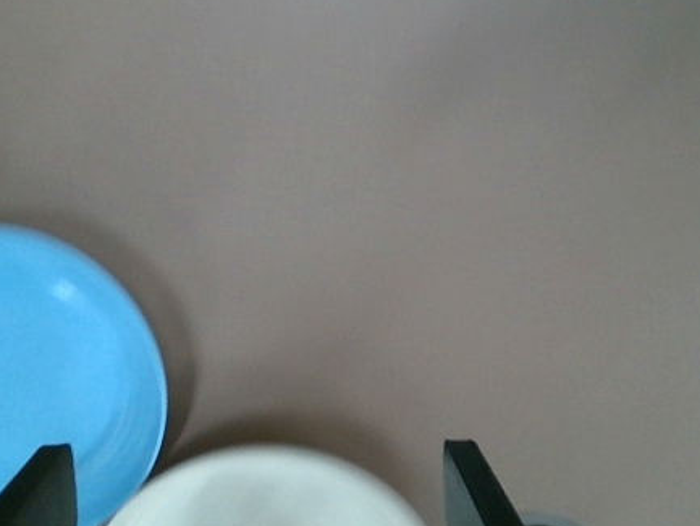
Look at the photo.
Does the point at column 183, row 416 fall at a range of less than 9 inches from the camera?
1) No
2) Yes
1)
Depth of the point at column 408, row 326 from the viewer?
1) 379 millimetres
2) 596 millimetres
1)
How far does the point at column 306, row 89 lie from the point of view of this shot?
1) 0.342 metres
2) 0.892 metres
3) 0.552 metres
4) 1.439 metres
1)
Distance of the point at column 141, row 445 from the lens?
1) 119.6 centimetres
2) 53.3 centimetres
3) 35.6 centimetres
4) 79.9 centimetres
3)
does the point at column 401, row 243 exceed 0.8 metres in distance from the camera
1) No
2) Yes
1)
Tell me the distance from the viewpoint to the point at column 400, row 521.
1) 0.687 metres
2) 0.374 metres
2)
